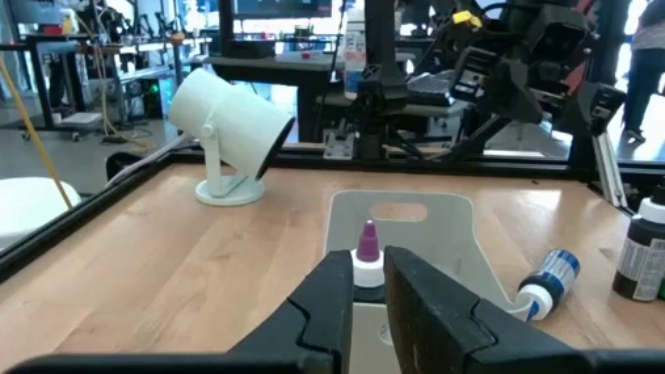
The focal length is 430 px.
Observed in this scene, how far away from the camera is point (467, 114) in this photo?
84.5 cm

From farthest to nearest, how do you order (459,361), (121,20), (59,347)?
1. (121,20)
2. (59,347)
3. (459,361)

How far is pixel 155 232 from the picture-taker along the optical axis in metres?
0.529

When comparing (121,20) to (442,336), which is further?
(121,20)

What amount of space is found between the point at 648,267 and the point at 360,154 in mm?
471

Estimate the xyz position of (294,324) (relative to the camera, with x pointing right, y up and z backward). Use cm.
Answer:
(-0.6, -2.2, -6.6)

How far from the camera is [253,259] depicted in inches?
18.72

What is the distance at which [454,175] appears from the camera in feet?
2.486

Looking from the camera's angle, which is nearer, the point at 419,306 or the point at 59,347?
the point at 419,306

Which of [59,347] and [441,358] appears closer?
[441,358]

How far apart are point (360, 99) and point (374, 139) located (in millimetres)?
78

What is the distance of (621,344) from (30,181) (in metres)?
1.545

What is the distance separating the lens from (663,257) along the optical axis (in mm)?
394

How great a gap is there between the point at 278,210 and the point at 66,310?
11.23 inches

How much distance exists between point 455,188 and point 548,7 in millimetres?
312

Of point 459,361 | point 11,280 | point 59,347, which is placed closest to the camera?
point 459,361

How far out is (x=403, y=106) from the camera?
2.392ft

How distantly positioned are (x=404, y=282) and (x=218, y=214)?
20.66 inches

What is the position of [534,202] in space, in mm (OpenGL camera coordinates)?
(305, -24, -645)

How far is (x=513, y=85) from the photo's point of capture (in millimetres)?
430

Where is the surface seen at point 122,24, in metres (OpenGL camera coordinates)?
(-1.932, 1.498, -3.845)

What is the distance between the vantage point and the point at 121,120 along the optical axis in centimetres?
391.6

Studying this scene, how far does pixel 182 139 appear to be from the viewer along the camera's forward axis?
0.790 meters
